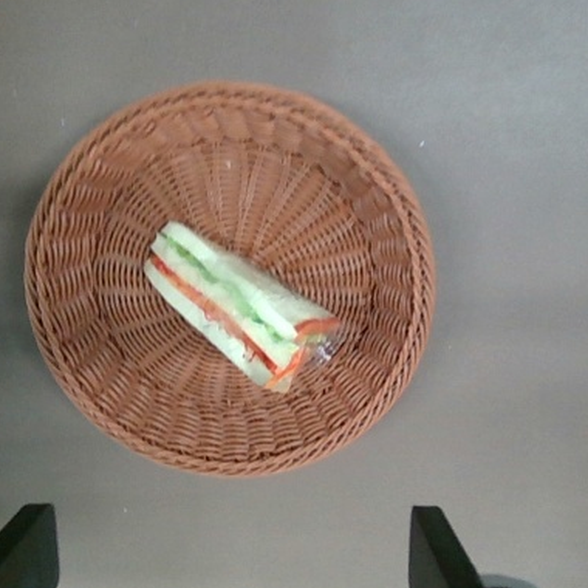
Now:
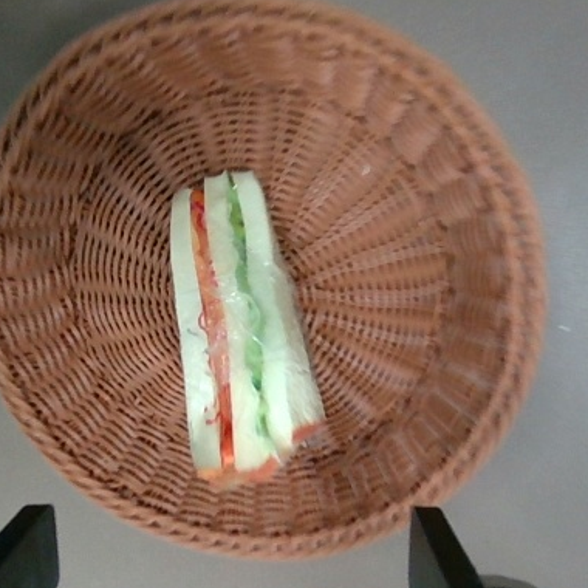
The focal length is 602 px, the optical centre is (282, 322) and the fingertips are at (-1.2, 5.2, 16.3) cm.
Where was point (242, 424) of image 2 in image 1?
[266, 346]
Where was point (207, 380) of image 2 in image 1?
[232, 341]
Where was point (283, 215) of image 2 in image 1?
[209, 227]
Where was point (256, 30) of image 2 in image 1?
[105, 150]
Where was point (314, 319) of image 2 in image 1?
[277, 267]
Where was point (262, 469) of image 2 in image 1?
[294, 358]
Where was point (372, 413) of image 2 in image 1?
[360, 291]
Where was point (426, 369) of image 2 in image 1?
[365, 239]
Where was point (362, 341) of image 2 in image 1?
[313, 255]
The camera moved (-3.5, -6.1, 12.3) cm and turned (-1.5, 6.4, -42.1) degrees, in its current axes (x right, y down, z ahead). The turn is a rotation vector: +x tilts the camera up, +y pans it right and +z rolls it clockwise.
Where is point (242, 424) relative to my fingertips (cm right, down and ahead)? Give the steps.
In image 1: (266, 346)
Lens distortion: small
Corrected for the turn = (266, 346) rotated by (1.5, -6.4, 42.1) degrees = (198, 291)
Disparity in y = 291 - 424 = -133 px
Pixels from centre = 291 - 322 = -31 px
Depth = (focal length · move down - pixels from centre · move ahead) / disparity = (602 · (-6.1) - (-31) · 12.3) / (-133) = (-3672.2 - (-381.3)) / (-133) = -3290.9 / (-133) = 24.7 cm
Right of the camera = (x - centre x) · depth / focal length = (242 - 282) · 24.7 / 602 = -1.6 cm
Down from the camera = (y - centre y) · depth / focal length = (424 - 322) · 24.7 / 602 = 4.2 cm
Offset = (right, down, depth) - fingertips = (-1.6, 4.2, 24.7) - (-1.2, 5.2, 16.3) = (-0.4, -1.0, 8.4) cm
If I closed now, would that point be between the fingertips? no
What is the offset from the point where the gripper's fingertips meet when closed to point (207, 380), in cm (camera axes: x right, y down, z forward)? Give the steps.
In image 1: (232, 341)
Lens distortion: small
Corrected for the turn = (232, 341) rotated by (1.5, -6.4, 42.1) degrees = (175, 264)
Disparity in y = 264 - 380 = -116 px
Pixels from centre = 264 - 322 = -58 px
Depth = (focal length · move down - pixels from centre · move ahead) / disparity = (602 · (-6.1) - (-58) · 12.3) / (-116) = (-3672.2 - (-713.4)) / (-116) = -2958.8 / (-116) = 25.5 cm
Right of the camera = (x - centre x) · depth / focal length = (207 - 282) · 25.5 / 602 = -3.2 cm
Down from the camera = (y - centre y) · depth / focal length = (380 - 322) · 25.5 / 602 = 2.5 cm
Offset = (right, down, depth) - fingertips = (-3.2, 2.5, 25.5) - (-1.2, 5.2, 16.3) = (-2.0, -2.7, 9.2) cm
If I closed now, would that point be between the fingertips? no
